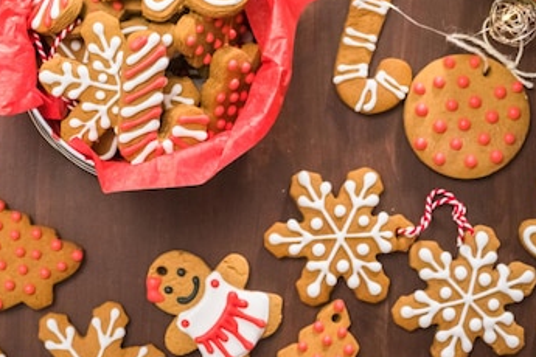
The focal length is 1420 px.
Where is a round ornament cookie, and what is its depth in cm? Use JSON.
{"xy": [466, 117], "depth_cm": 91.8}
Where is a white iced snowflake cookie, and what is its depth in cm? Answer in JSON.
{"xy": [339, 236], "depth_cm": 91.7}
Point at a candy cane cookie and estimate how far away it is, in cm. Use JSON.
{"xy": [362, 53], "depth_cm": 91.7}
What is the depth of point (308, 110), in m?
0.921
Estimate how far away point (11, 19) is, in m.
0.866
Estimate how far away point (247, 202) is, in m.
0.920
